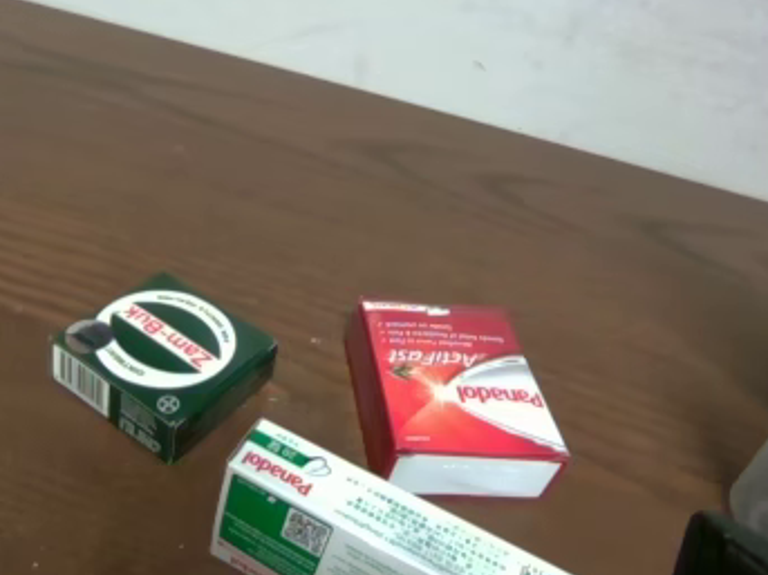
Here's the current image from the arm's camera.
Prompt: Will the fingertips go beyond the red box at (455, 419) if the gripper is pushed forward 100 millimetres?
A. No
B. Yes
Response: A.

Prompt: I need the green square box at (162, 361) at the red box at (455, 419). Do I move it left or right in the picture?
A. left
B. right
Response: B.

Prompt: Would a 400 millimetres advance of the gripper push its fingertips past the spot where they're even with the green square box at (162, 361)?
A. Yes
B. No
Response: A.

